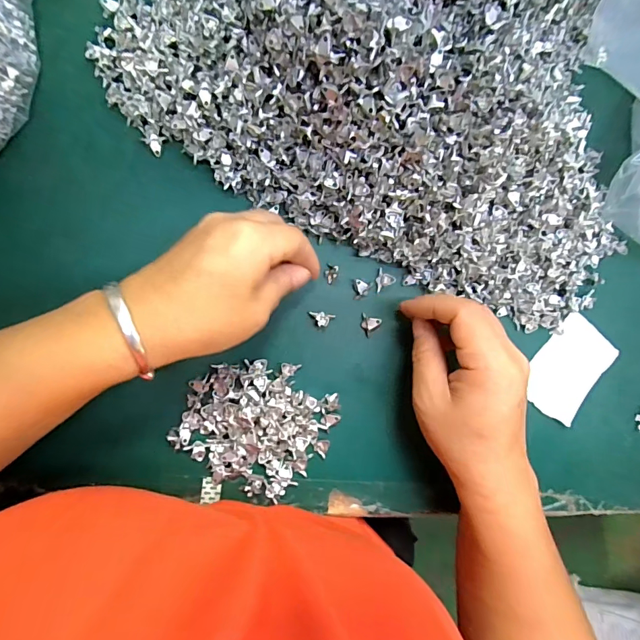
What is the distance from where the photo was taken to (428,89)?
0.238 meters

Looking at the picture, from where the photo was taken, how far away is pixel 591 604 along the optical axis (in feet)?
3.175

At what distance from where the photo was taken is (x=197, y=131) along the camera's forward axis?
10.24 inches

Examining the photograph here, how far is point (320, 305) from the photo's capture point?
11.57 inches

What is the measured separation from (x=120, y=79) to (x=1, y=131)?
7.8cm

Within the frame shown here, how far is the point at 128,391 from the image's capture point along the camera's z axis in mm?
274

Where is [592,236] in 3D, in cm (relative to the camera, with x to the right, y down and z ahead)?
(20.4, -6.3, 30.8)

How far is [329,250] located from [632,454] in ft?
0.942

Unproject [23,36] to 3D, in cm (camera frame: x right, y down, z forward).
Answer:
(-18.4, -17.6, 25.6)

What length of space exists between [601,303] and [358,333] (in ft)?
0.644

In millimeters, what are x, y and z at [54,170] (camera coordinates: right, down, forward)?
(-170, -96, 266)

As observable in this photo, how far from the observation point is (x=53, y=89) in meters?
0.265

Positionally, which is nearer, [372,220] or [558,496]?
[372,220]

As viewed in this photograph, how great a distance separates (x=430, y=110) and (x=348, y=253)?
10.4cm

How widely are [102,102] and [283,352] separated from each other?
20.3 centimetres

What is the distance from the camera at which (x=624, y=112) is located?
0.338 meters

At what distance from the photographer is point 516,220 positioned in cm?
28.0

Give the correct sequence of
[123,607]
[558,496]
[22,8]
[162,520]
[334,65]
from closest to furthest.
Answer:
[123,607] < [162,520] < [334,65] < [22,8] < [558,496]

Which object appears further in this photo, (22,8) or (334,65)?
(22,8)

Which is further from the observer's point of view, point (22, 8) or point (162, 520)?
point (22, 8)

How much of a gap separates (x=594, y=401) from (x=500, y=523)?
14.8 centimetres

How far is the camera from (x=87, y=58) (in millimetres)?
267

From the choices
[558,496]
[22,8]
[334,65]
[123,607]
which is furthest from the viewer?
[558,496]
